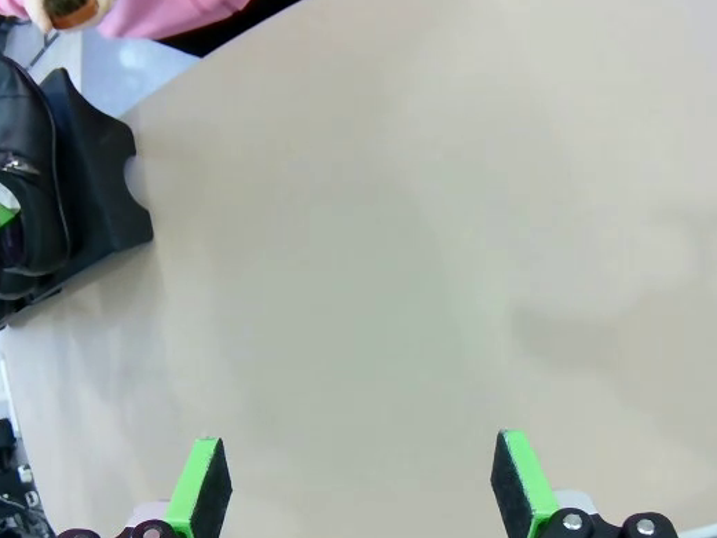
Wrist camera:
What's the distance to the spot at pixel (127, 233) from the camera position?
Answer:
53.2 centimeters
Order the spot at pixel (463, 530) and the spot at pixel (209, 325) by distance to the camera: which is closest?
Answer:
The spot at pixel (463, 530)
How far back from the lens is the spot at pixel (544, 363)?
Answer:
38.6 centimeters
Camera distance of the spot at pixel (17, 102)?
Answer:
45.2 centimeters
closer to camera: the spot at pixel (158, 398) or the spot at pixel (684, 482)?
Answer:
The spot at pixel (684, 482)
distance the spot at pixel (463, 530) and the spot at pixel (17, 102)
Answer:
65.0 centimeters
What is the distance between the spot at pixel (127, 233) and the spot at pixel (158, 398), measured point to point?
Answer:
20.4 centimeters
